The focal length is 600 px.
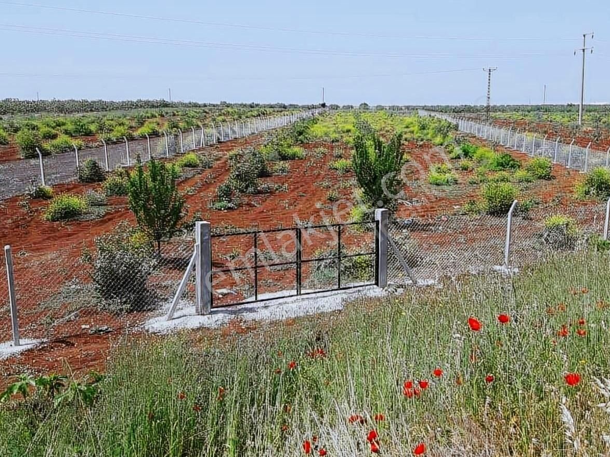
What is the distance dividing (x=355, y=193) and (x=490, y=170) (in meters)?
8.60

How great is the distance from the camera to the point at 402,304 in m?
5.84

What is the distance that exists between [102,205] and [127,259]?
8628mm

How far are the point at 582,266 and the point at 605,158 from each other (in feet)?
67.2

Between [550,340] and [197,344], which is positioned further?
[197,344]

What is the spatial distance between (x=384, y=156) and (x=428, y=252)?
140 inches

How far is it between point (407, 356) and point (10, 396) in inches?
129

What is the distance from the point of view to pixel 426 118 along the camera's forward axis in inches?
2451

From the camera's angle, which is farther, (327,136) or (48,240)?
(327,136)

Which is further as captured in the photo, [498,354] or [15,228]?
[15,228]

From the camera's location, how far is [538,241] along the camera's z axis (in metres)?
11.7

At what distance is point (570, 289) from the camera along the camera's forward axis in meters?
4.80

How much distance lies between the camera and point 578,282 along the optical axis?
529cm

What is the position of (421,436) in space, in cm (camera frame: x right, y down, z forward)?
(56, 100, 286)

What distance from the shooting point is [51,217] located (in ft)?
48.7

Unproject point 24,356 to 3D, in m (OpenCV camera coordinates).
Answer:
(-3.08, 1.41, 6.82)

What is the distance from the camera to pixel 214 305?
8.54m

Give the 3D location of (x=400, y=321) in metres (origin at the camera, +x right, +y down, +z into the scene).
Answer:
(0.73, 0.72, 4.57)

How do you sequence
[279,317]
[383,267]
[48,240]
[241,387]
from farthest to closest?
[48,240], [383,267], [279,317], [241,387]

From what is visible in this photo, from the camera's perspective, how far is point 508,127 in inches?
1951

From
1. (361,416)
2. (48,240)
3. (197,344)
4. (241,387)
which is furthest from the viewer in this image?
(48,240)

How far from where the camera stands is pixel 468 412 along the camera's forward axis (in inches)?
120

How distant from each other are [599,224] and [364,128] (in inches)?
1342
